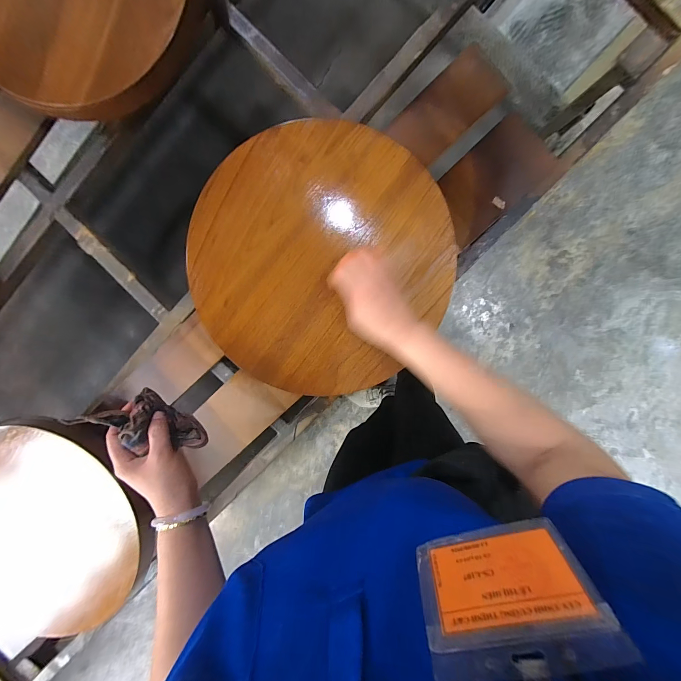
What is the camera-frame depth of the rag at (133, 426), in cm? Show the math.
Opposite edges: (59, 421), (208, 441)
Actual span parallel to the image plane ~ 21.0 cm
Apparent span = sqrt((208 - 59)**2 + (441 - 421)**2) = 150 px
Focal length ~ 300 px
Depth = focal length * actual span / apparent span = 300 * 21.0 / 150 = 42.0 cm
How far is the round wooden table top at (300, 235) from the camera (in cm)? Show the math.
Opposite edges: (320, 119), (320, 396)
Actual span parallel to the image plane ~ 42.6 cm
Apparent span = 396 - 119 = 277 px
Depth = focal length * actual span / apparent span = 300 * 42.6 / 277 = 46.1 cm
